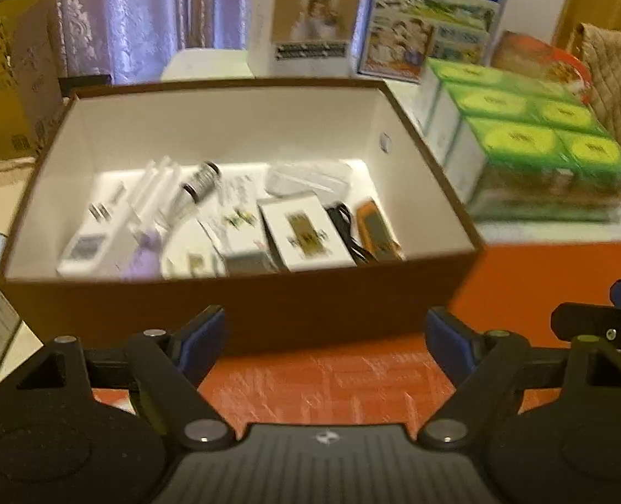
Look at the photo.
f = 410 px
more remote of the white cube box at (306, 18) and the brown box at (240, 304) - the white cube box
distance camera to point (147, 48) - 143 centimeters
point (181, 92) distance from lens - 39 centimeters
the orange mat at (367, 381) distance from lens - 33 centimeters
